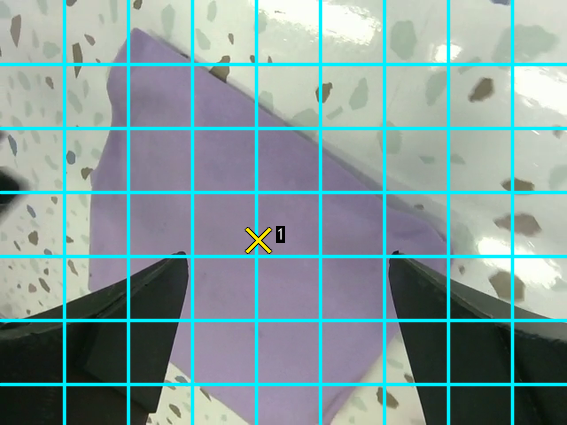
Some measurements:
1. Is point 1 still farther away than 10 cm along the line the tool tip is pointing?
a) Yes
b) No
b
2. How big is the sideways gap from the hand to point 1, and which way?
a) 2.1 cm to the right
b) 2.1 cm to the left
b
